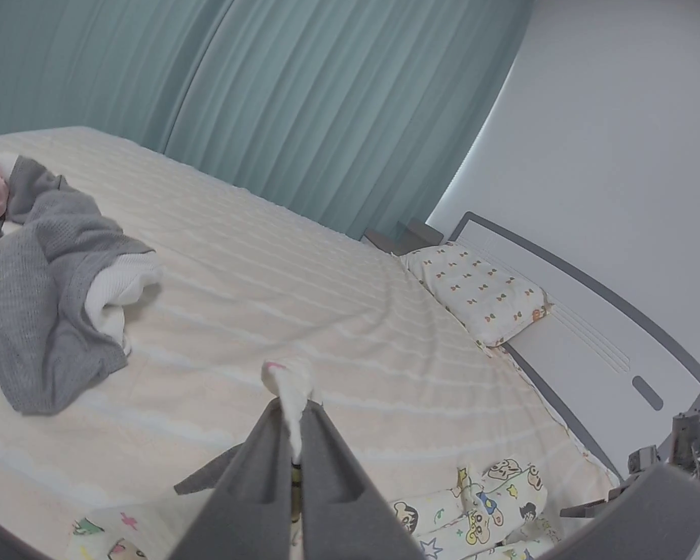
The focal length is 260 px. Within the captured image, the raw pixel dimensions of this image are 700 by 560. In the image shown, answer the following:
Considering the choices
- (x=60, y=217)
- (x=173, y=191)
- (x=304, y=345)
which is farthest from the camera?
(x=173, y=191)

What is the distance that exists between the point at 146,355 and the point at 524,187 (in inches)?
65.00

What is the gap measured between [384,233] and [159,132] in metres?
1.53

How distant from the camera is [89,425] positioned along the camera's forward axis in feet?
0.41

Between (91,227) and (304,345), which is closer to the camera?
(91,227)

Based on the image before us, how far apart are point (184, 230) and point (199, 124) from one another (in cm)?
98.7

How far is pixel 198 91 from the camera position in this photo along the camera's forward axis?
3.131ft

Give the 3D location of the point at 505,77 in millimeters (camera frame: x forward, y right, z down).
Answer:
(1454, 1171, -1374)

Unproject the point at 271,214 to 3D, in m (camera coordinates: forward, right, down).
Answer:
(0.910, -0.281, -0.239)

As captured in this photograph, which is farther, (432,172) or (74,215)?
(432,172)

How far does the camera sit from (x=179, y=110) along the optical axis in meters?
0.97

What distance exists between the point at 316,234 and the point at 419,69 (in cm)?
124.4

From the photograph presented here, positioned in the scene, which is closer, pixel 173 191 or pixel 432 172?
pixel 173 191

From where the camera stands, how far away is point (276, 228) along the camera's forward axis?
2.619ft

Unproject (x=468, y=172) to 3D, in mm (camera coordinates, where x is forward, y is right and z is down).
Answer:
(1622, 799, -689)

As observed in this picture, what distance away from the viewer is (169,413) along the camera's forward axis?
183mm

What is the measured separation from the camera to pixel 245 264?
0.49 m

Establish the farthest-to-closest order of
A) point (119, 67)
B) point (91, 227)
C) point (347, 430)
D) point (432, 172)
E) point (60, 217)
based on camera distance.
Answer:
point (432, 172) > point (119, 67) > point (347, 430) > point (91, 227) > point (60, 217)

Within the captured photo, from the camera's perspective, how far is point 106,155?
53.8 centimetres

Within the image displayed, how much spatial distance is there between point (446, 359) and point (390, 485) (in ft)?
1.39

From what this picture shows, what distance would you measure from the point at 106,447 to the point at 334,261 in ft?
2.44

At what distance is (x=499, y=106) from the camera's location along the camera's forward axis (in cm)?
148.8

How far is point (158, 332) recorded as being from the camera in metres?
0.24
